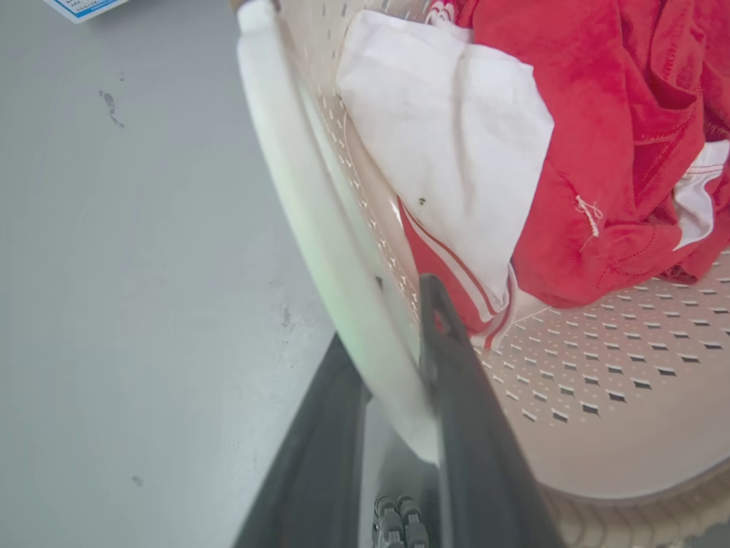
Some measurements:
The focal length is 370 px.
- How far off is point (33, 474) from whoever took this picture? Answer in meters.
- 0.463 meters
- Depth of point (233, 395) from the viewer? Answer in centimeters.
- 44.1 centimeters
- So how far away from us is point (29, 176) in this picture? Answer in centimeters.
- 43.0 centimeters
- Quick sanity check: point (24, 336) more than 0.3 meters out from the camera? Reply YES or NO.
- YES
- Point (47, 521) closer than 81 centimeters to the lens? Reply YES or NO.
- YES
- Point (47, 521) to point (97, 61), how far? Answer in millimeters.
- 528 millimeters
